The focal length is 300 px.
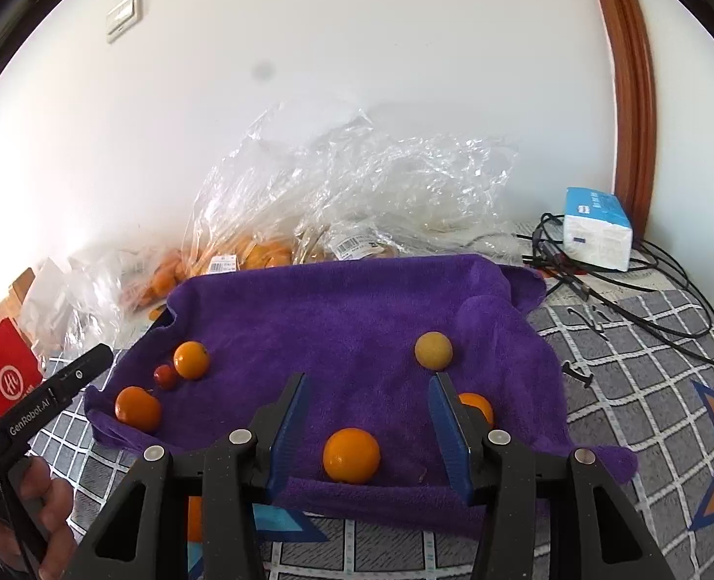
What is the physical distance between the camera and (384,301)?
0.275 meters

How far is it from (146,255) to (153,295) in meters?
0.065

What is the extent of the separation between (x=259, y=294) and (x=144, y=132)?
37.4 cm

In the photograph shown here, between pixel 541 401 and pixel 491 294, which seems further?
pixel 491 294

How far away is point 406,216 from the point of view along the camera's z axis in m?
0.342

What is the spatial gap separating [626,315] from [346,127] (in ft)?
1.277

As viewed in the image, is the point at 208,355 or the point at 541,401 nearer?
the point at 541,401

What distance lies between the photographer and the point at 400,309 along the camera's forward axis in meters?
0.264

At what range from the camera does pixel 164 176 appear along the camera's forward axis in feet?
1.325

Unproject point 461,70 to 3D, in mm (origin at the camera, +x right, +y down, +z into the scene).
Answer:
(135, -298, 306)

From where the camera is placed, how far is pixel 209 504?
47 mm

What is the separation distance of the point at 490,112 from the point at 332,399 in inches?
15.87

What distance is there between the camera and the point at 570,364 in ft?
0.570

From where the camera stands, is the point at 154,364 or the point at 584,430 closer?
the point at 584,430

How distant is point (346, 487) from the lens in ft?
0.388

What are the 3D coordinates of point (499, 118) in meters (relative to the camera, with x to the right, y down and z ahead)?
(0.196, -0.243, 0.336)

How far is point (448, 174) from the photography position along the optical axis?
29.7 centimetres

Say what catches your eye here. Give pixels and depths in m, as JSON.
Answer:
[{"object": "purple towel", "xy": [343, 312], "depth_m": 0.274}, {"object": "orange", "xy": [351, 454], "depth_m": 0.139}]
